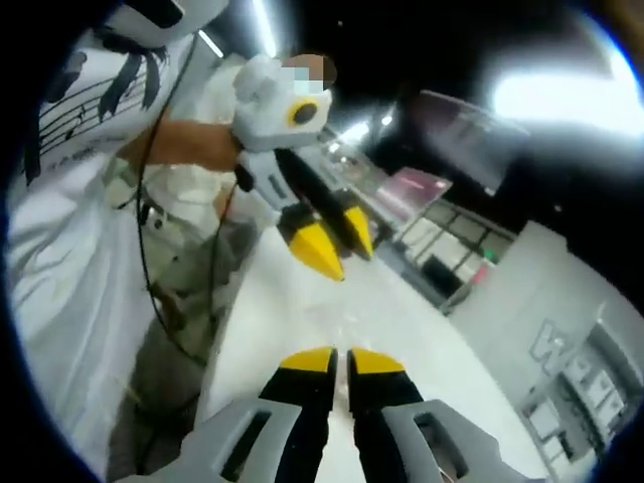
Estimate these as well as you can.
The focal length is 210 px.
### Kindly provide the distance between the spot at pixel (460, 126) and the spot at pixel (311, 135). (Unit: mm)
About 773 mm.

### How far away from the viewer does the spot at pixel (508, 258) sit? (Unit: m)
About 2.226 m.

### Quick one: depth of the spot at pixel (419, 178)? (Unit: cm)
About 76.8 cm.

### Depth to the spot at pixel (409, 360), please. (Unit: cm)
About 24.6 cm.

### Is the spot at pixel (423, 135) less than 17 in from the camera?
No.

